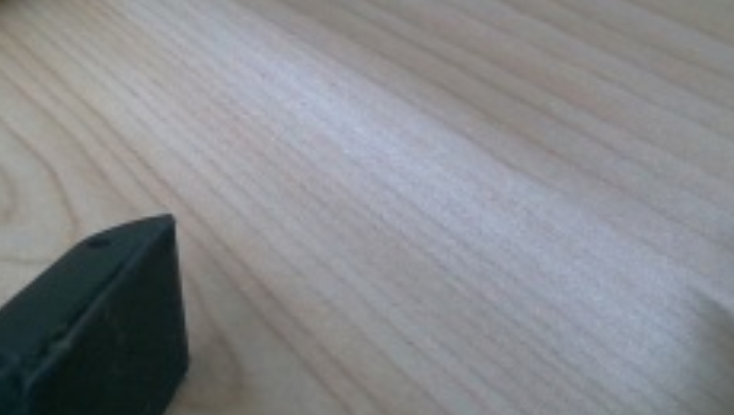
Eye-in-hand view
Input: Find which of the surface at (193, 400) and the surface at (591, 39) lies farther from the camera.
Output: The surface at (591, 39), I'd say.
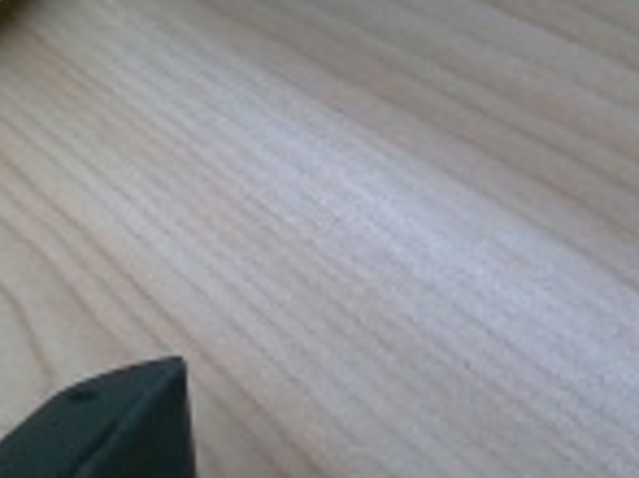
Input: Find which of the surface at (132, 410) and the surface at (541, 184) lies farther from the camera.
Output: The surface at (541, 184), I'd say.
